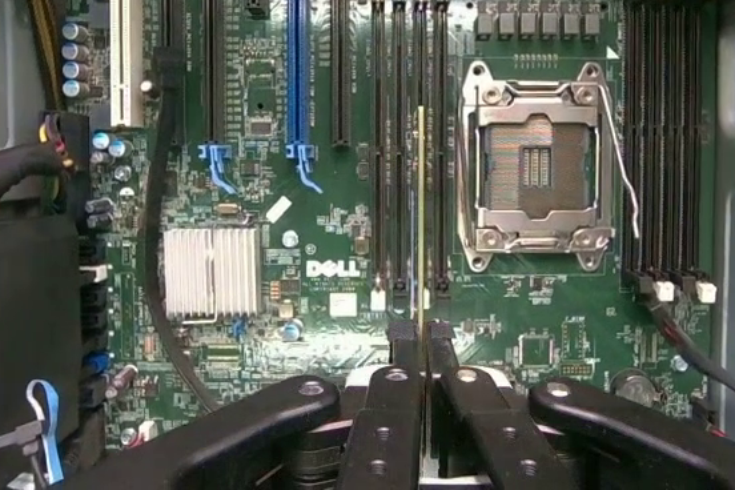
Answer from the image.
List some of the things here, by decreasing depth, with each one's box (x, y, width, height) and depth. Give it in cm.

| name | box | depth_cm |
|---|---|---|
| silver CPU socket | [457, 61, 161, 211] | 25.7 |
| black cable | [140, 71, 80, 340] | 25.2 |
| silver heatsink | [164, 228, 97, 90] | 25.1 |

